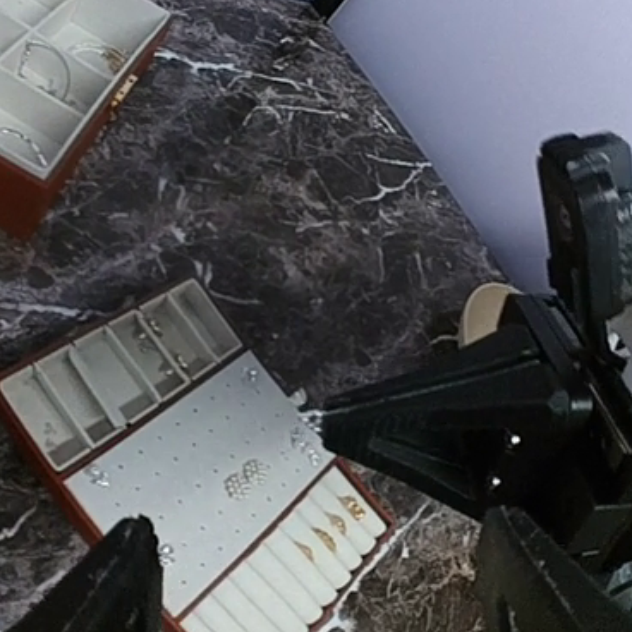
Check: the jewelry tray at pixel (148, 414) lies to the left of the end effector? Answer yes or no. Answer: yes
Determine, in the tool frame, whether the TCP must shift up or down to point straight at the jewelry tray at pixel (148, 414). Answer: down
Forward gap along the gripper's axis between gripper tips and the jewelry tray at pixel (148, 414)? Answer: about 17 centimeters
